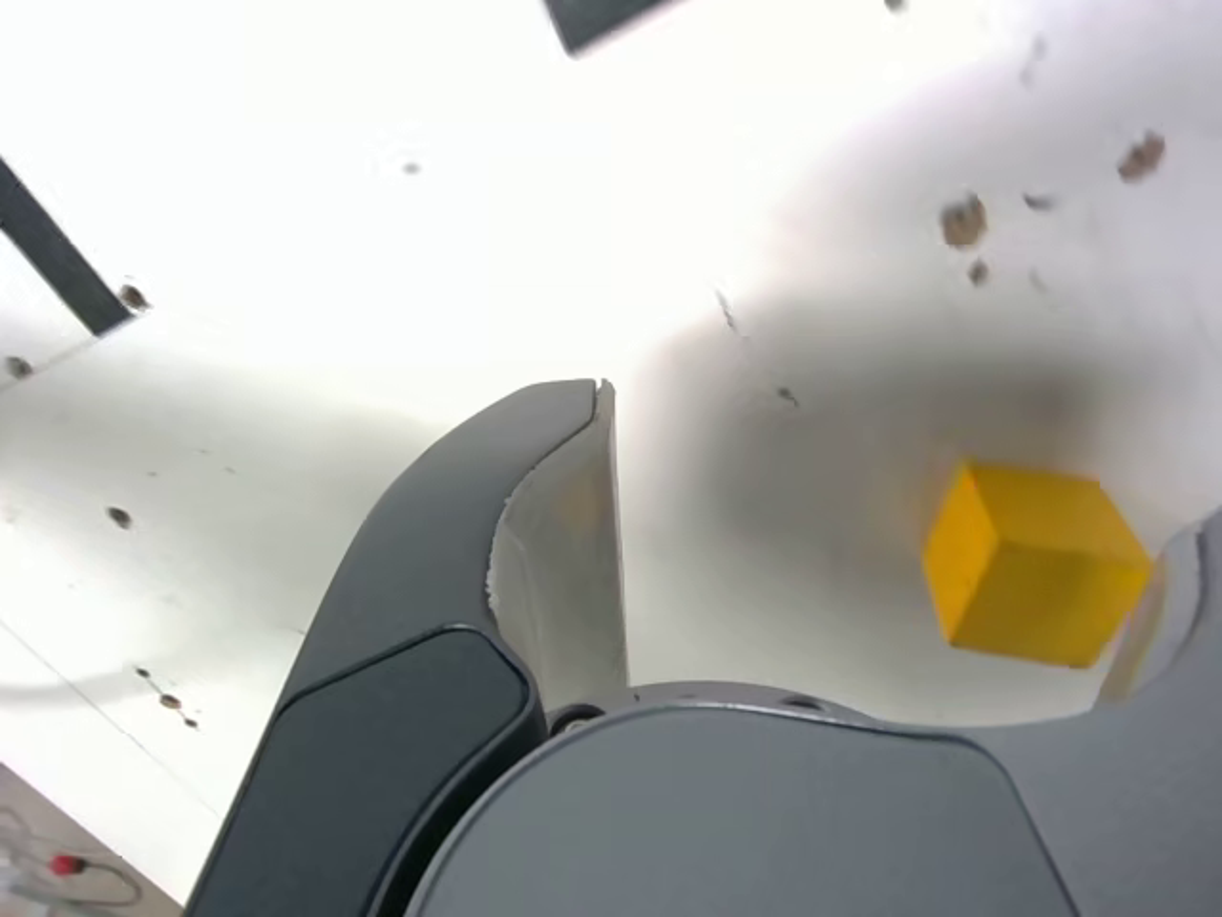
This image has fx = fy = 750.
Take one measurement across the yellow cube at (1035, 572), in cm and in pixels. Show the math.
Real size ≈ 5.4 cm
Opposite edges: (1021, 656), (1052, 473)
Apparent size = √((1052 − 1021)² + (656 − 473)²) = 186 px
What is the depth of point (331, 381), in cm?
24.6
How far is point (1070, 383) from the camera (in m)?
0.205
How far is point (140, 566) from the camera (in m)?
0.313
